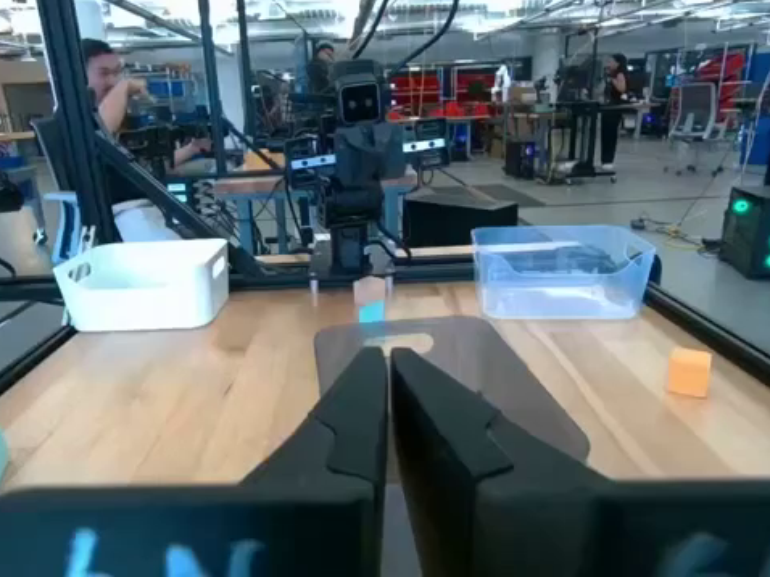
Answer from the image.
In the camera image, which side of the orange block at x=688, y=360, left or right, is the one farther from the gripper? right
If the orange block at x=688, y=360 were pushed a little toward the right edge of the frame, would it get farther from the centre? yes
